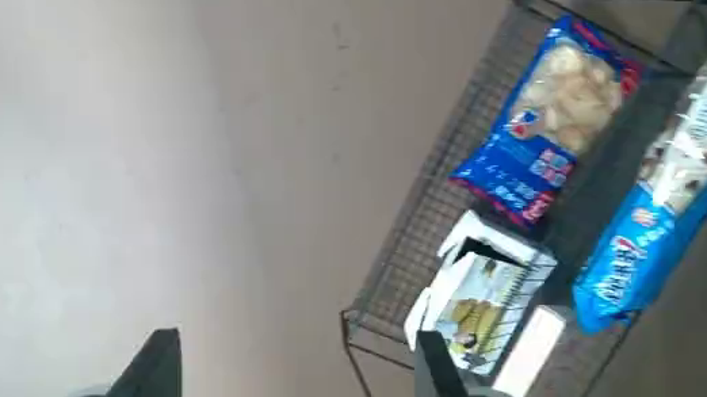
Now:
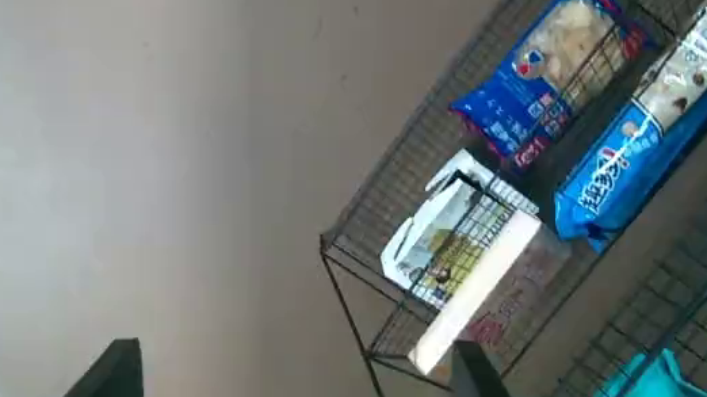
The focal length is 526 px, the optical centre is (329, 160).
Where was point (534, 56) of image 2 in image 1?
[529, 115]
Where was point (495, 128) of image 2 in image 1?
[499, 190]
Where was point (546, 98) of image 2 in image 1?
[547, 154]
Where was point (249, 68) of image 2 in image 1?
[239, 166]
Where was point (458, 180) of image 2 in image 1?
[470, 254]
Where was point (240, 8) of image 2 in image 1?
[218, 109]
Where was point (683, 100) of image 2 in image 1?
[694, 182]
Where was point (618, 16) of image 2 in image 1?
[609, 56]
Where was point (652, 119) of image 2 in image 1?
[664, 205]
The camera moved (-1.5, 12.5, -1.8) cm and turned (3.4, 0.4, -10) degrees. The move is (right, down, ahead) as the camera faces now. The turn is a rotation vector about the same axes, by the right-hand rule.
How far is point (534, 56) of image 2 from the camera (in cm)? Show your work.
Match in image 1: (529, 115)
Lens distortion: small
Without the rotation = (529, 115) rotated by (-3.4, -0.4, 10) degrees = (527, 181)
Parallax in y = 181 - 56 = 125 px
Pixels from centre = 181 - 160 = 21 px
Depth = (focal length · move down - pixels from centre · move ahead) / parallax = (526 · 12.5 - 21 · (-1.8)) / 125 = (6575 - (-37.8)) / 125 = 6612.8 / 125 = 52.9 cm
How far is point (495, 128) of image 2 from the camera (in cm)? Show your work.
Match in image 1: (499, 190)
Lens distortion: small
Without the rotation = (499, 190) rotated by (-3.4, -0.4, 10) degrees = (486, 250)
Parallax in y = 250 - 128 = 122 px
Pixels from centre = 250 - 160 = 90 px
Depth = (focal length · move down - pixels from centre · move ahead) / parallax = (526 · 12.5 - 90 · (-1.8)) / 122 = (6575 - (-162)) / 122 = 6737 / 122 = 55.2 cm
